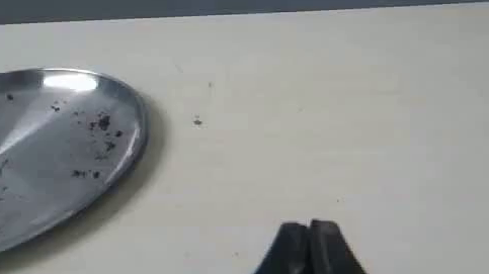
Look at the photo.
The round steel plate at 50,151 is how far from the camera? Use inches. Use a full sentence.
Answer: The camera is 17.2 inches from the round steel plate at 50,151.
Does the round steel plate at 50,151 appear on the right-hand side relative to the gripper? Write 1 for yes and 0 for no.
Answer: 0
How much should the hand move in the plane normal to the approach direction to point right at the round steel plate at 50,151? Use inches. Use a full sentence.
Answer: It's 8.8 inches to the left and 4.0 inches down in the gripper's frame.
